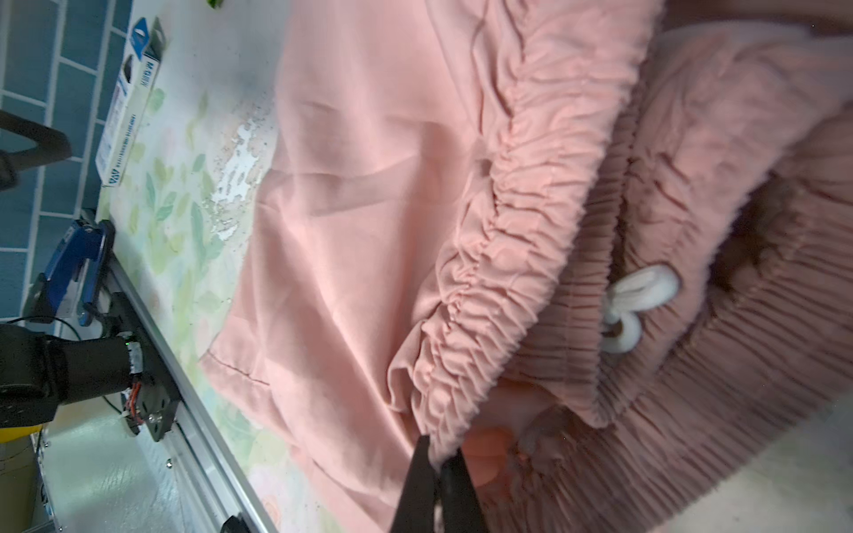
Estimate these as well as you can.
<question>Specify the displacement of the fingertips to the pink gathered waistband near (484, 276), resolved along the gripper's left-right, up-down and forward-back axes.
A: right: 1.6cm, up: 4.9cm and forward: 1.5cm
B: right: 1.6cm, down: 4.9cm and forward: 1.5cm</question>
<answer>A: right: 1.6cm, up: 4.9cm and forward: 1.5cm</answer>
